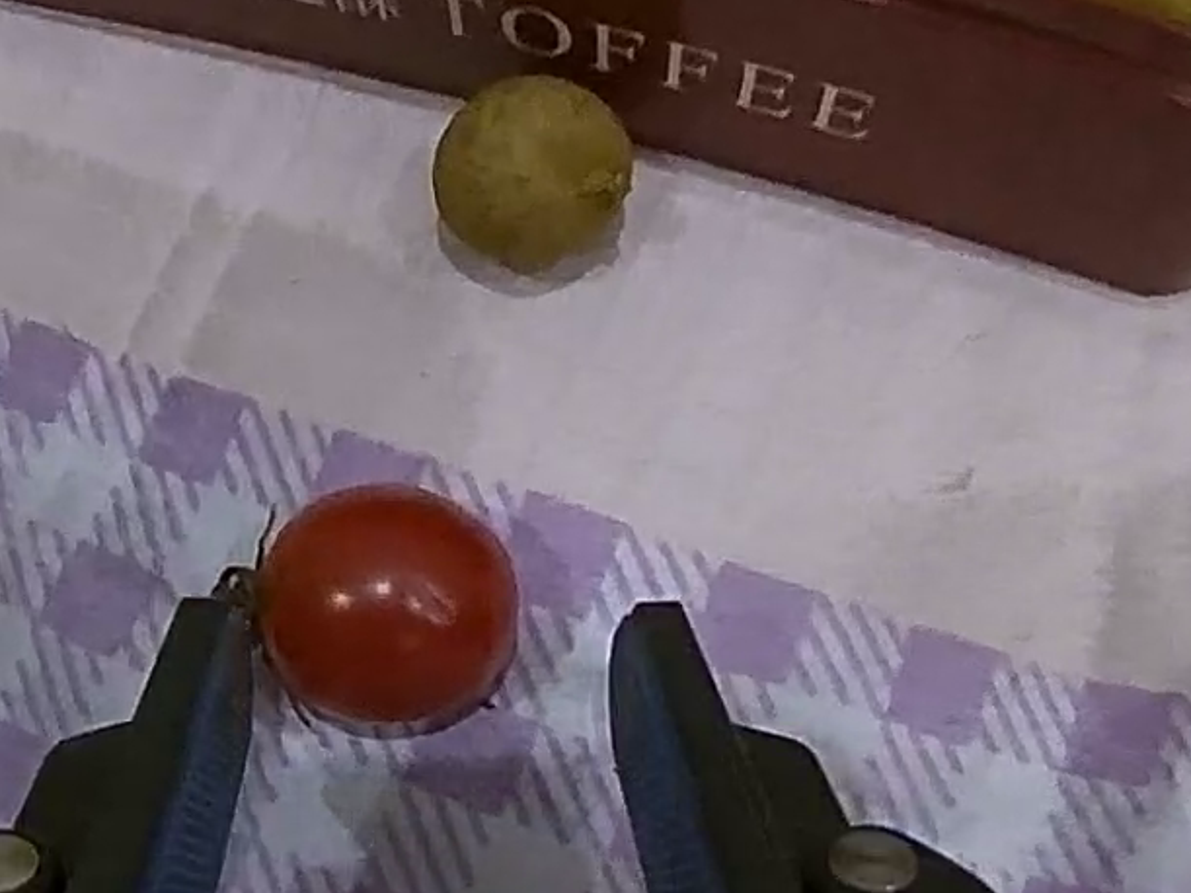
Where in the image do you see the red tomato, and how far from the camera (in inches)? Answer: 390,611, 4.9 in
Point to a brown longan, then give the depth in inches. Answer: 533,172, 5.8 in
